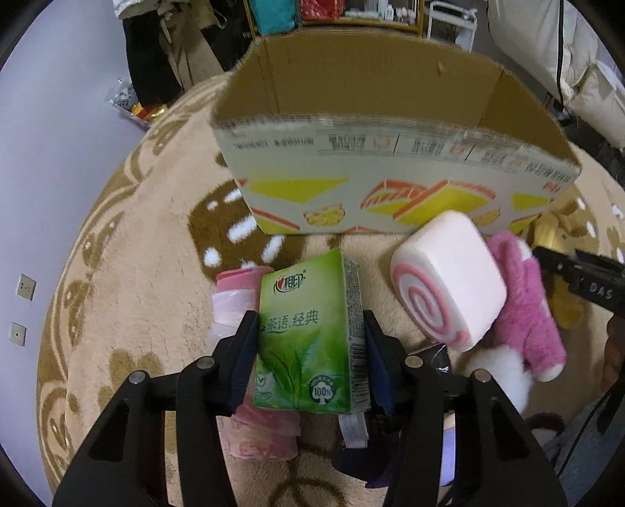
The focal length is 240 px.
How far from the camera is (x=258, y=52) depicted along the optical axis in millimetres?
137

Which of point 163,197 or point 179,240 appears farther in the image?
point 163,197

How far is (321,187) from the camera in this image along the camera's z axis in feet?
0.420

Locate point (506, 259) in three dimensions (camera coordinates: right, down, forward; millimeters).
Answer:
(127, 3, 117)

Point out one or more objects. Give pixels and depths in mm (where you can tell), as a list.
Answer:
- pink swirl-roll cushion [449, 281]: 110 mm
- glossy green tissue pack [309, 335]: 95 mm
- shaggy pink toy [524, 308]
- open cardboard box [391, 176]: 115 mm

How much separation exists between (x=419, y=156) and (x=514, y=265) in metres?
0.094

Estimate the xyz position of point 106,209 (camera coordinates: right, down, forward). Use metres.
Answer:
(-0.288, -0.064, 0.249)

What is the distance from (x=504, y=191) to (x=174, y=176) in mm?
300

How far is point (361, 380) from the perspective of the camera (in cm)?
8.6

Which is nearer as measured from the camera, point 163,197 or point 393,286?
point 393,286

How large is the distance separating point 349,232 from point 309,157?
0.088 metres

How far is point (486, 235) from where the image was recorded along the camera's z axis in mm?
173

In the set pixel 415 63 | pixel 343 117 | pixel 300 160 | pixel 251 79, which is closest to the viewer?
pixel 343 117

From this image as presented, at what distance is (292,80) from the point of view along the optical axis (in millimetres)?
184

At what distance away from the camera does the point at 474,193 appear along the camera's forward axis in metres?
0.120

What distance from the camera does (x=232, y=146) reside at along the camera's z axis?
9.7 centimetres

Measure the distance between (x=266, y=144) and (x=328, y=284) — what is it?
67mm

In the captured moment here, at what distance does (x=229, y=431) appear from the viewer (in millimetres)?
117
